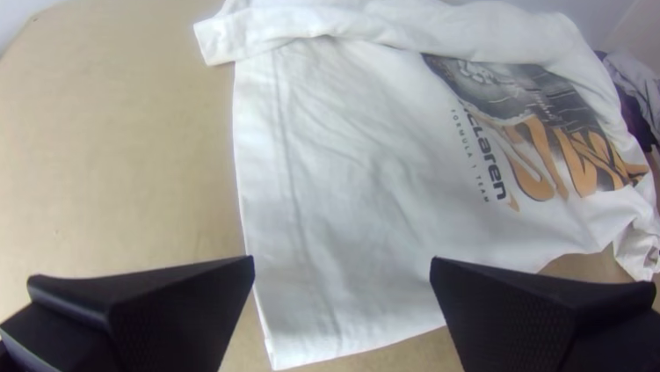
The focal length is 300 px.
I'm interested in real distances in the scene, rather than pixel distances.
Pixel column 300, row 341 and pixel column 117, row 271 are 10.1 centimeters apart.
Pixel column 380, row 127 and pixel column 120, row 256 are 18.4 centimeters apart.
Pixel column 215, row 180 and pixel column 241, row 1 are 17.5 centimeters apart.
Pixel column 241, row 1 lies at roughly 22.8 centimeters from the camera.
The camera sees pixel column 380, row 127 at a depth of 21.0 centimeters.
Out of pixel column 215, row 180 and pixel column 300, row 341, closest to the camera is pixel column 300, row 341.
